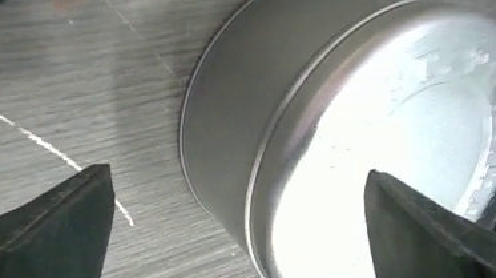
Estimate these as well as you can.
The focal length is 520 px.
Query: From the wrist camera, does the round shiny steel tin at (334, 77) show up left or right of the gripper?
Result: Right.
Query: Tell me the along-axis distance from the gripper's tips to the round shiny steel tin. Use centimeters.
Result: 3.3 cm.
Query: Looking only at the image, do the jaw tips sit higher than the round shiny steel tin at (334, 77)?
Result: No.
